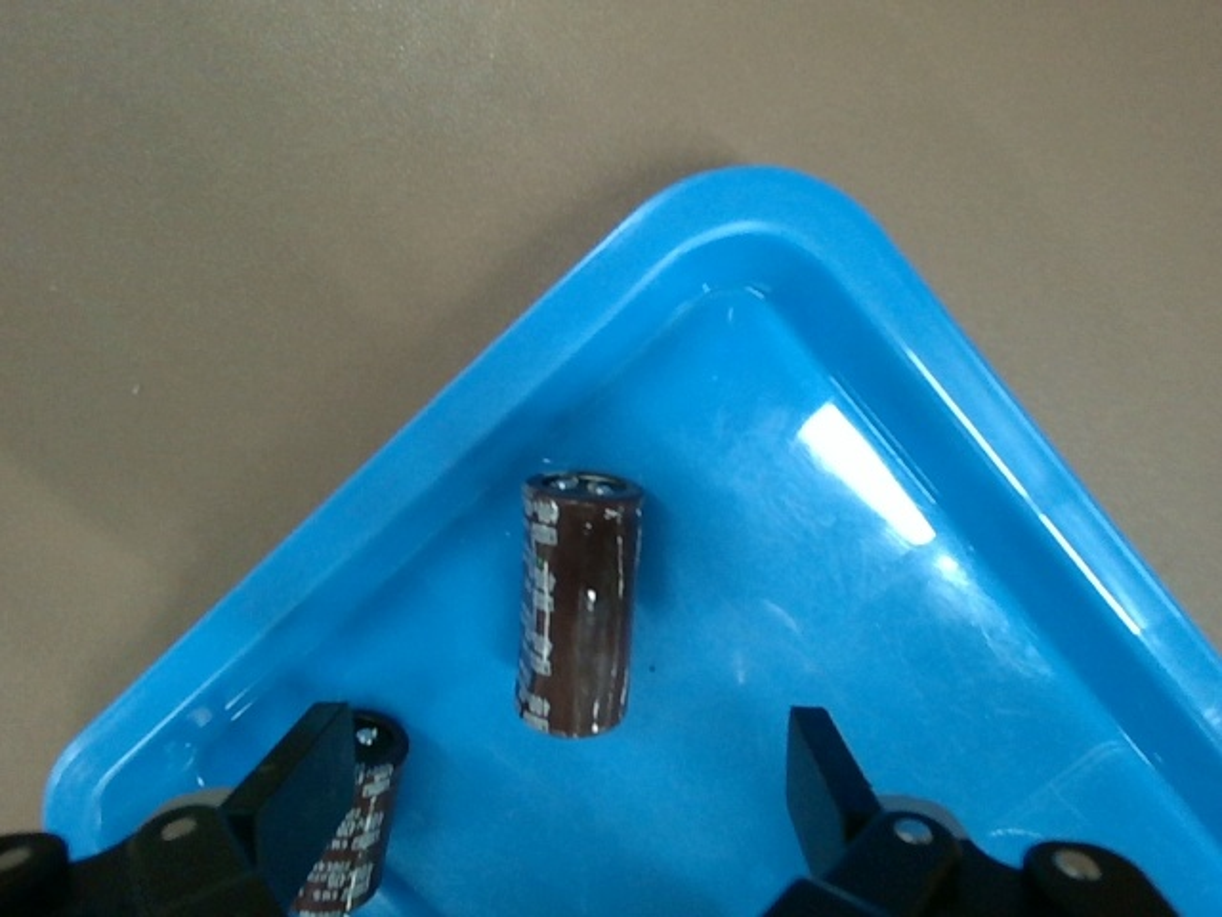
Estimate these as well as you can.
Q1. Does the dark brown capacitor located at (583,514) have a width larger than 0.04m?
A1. No.

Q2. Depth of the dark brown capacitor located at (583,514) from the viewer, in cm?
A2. 16.8cm.

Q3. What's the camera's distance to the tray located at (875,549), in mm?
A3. 198mm.

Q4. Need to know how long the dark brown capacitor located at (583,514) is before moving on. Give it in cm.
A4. 6.5cm.

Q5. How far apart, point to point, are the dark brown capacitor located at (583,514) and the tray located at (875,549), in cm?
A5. 8.3cm.

